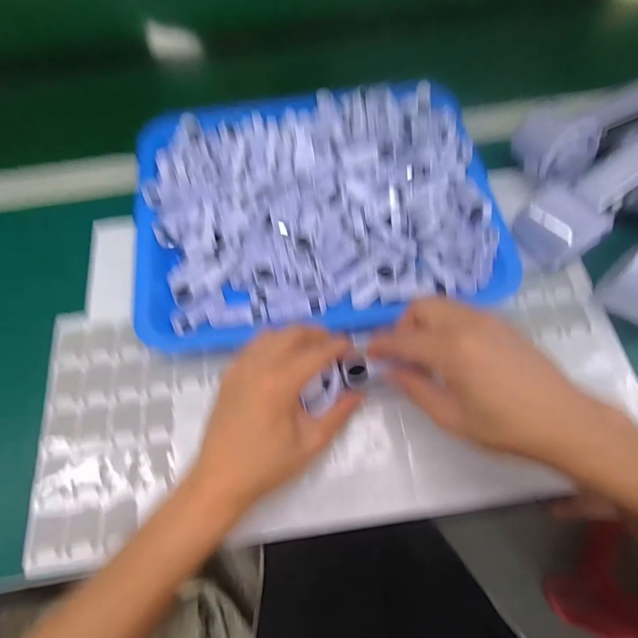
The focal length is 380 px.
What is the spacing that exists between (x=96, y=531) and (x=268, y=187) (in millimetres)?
318

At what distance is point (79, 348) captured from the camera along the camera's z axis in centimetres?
33.3

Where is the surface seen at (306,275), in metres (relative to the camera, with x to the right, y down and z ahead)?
(-0.011, -0.039, 0.342)

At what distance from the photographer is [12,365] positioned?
1.350 ft

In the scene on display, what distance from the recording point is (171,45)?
1.421 metres

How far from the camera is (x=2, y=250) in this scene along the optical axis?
0.450 metres

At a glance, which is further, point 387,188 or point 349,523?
point 387,188

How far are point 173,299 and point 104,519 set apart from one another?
0.180 m

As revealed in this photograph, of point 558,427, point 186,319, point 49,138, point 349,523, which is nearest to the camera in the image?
point 558,427

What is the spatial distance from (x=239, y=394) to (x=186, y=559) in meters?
0.091

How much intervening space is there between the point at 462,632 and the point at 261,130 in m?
0.521

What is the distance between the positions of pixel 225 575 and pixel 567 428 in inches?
29.68

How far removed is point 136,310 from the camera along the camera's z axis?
0.318 m

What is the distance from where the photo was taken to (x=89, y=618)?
18.6 cm

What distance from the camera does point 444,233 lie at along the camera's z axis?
342mm

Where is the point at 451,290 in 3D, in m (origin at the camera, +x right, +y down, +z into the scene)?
(0.116, -0.025, 0.329)

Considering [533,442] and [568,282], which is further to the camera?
[568,282]

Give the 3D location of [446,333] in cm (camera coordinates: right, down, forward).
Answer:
(7.2, 0.8, 21.2)

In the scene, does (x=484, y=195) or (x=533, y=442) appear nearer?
(x=533, y=442)

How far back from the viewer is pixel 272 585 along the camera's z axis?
0.372 m

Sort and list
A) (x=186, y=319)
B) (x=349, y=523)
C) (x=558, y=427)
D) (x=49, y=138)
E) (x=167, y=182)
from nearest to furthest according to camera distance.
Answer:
(x=558, y=427) < (x=349, y=523) < (x=186, y=319) < (x=167, y=182) < (x=49, y=138)

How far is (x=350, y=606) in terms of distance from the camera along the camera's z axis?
0.370m

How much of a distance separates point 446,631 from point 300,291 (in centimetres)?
34.6
